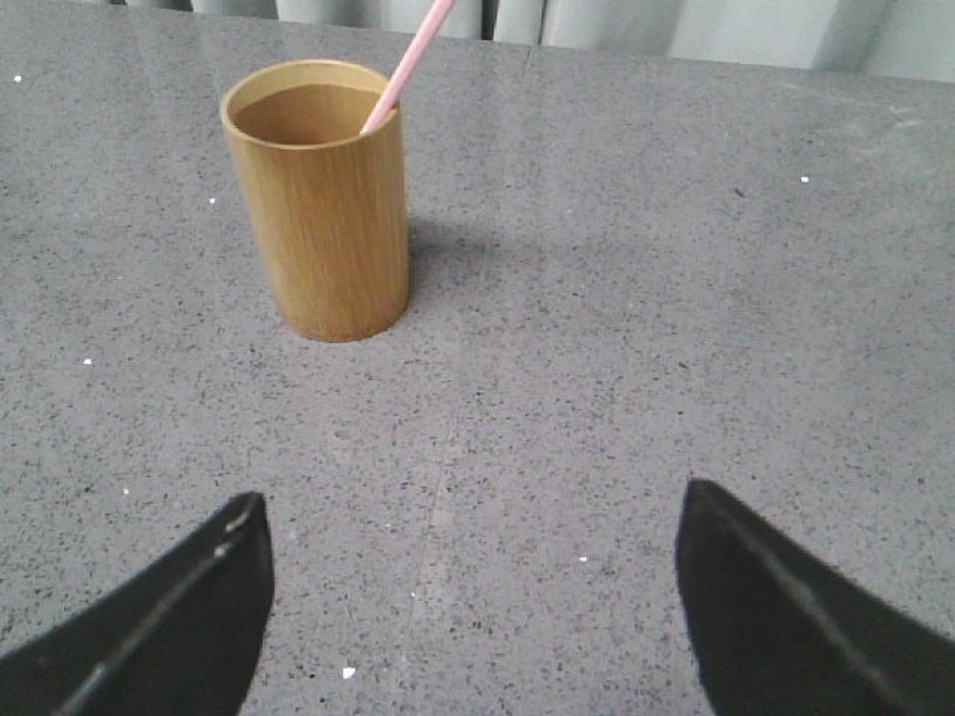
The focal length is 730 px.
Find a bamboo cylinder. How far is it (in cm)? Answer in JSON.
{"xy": [323, 187], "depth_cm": 33.4}
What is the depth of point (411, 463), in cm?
36.5
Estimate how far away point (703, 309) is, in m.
0.442
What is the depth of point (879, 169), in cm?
54.0
